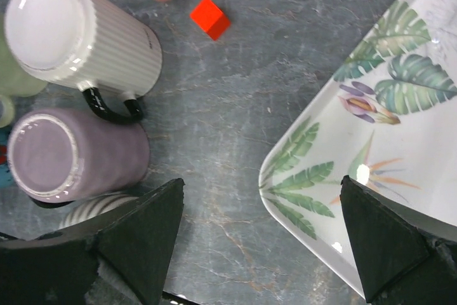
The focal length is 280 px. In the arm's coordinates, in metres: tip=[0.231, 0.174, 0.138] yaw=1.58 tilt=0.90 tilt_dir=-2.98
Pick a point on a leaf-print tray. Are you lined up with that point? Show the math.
Leaf-print tray: pixel (416, 123)
Going straight down, the gripper lands at: (287, 169)
Offset right in the image: about 0.119 m
Offset up in the image: about 0.043 m
Image right, in the arm's axes = (cos(yaw), sin(yaw)) = (cos(1.58), sin(1.58)) = (-0.009, 1.000)
Image up, in the arm's axes = (-sin(yaw), cos(yaw)) = (-1.000, -0.009)
Move = offset right * image right + offset up * image up = 0.119 * (-0.009, 1.000) + 0.043 * (-1.000, -0.009) = (-0.044, 0.119) m
Goal = tip + move = (0.231, 0.174) + (-0.044, 0.119) = (0.187, 0.293) m
Distance to move = sqrt((-0.044)^2 + 0.119^2) = 0.127 m
Lined up (within 0.02 m)? 0.127 >= 0.02, so no
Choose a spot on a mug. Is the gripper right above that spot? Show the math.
Mug: pixel (80, 155)
Going straight down, the gripper lands at: (287, 169)
Offset right in the image: about -0.161 m
Offset up in the image: about 0.015 m
Image right, in the arm's axes = (cos(yaw), sin(yaw)) = (cos(1.58), sin(1.58)) = (-0.009, 1.000)
Image up, in the arm's axes = (-sin(yaw), cos(yaw)) = (-1.000, -0.009)
Move = offset right * image right + offset up * image up = -0.161 * (-0.009, 1.000) + 0.015 * (-1.000, -0.009) = (-0.014, -0.161) m
Goal = tip + move = (0.231, 0.174) + (-0.014, -0.161) = (0.217, 0.013) m
Distance to move = sqrt((-0.014)^2 + (-0.161)^2) = 0.162 m
Lined up (within 0.02 m)? 0.162 >= 0.02, so no
